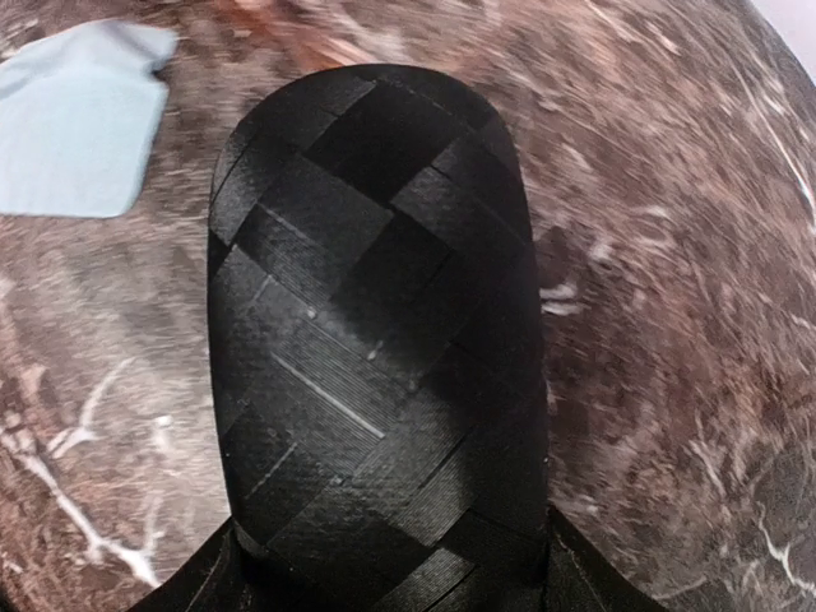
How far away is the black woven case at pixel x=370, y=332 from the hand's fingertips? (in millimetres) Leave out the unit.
56
